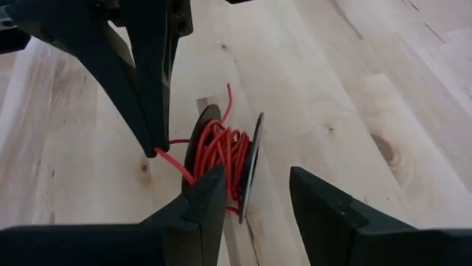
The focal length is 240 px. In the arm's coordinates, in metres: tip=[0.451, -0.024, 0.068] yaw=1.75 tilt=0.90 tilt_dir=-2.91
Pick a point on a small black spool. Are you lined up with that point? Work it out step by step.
Small black spool: at (248, 174)
Where the gripper would land if lowered straight down: (259, 211)
Error right in the picture ~ -0.007 m
Error up in the picture ~ 0.013 m
Picture right, in the arm's axes = (cos(yaw), sin(yaw)) = (cos(1.75), sin(1.75)) = (-0.178, 0.984)
Picture up, in the arm's axes = (-sin(yaw), cos(yaw)) = (-0.984, -0.178)
Move = error right * picture right + error up * picture up = -0.007 * (-0.178, 0.984) + 0.013 * (-0.984, -0.178) = (-0.012, -0.009) m
New position = tip + move = (0.451, -0.024) + (-0.012, -0.009) = (0.439, -0.033) m
Distance to move = sqrt((-0.012)**2 + (-0.009)**2) = 0.015 m
Lined up (within 0.02 m)? 0.015 < 0.02, so yes
